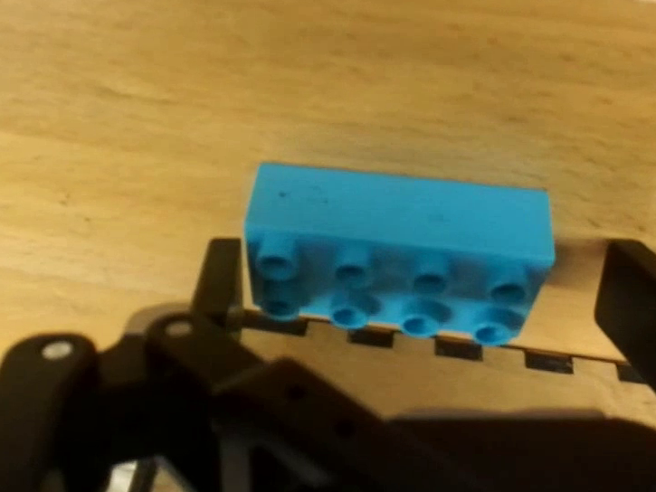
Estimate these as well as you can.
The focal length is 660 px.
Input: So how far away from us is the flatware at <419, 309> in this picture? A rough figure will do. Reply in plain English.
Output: I can't spot any flatware.
